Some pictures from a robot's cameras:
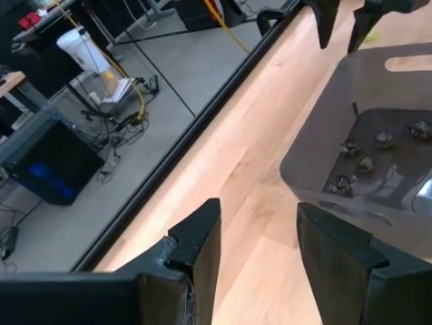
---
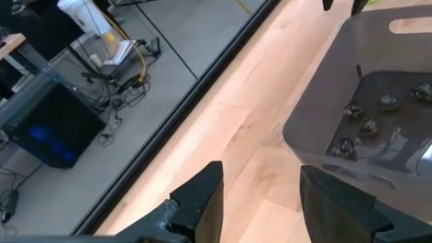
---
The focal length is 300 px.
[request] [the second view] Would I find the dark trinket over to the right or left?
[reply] right
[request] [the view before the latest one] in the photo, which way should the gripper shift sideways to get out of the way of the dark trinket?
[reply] left
